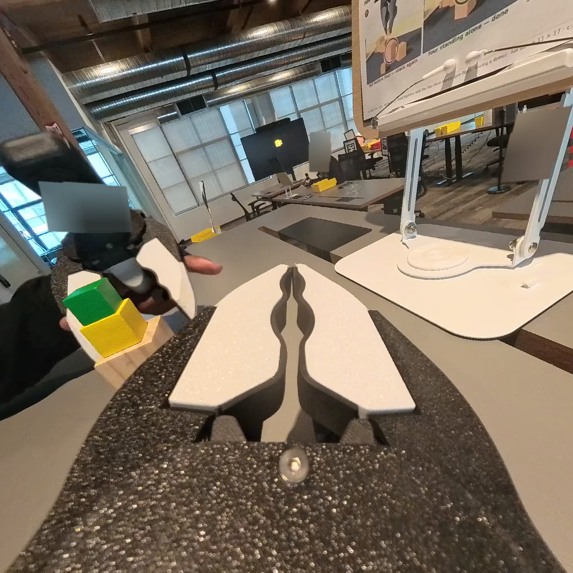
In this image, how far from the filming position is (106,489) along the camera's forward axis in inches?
1.95

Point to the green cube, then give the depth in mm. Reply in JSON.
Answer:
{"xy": [91, 297], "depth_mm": 163}

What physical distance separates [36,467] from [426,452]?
0.336 m

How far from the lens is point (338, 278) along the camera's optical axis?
1.132ft

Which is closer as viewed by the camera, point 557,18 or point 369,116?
point 557,18

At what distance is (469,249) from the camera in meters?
0.286

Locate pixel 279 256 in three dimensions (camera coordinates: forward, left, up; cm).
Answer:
(49.1, 1.3, 5.6)

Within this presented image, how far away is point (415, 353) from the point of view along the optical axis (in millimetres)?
77

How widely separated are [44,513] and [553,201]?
1910mm

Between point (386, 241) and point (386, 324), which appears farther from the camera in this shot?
point (386, 241)

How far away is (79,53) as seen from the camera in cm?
365.6

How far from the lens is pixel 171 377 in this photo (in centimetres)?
6.9

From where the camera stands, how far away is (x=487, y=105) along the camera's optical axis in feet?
0.697

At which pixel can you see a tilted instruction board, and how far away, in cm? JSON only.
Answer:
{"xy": [468, 41], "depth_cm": 21.7}

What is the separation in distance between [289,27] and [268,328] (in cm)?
575.4

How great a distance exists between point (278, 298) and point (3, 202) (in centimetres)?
682.7

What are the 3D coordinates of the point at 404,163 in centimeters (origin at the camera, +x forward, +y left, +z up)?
(332.0, -153.8, 160.3)

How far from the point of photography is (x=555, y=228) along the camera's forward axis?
1.188m

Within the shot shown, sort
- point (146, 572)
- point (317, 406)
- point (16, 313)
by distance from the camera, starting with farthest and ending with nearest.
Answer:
1. point (16, 313)
2. point (317, 406)
3. point (146, 572)
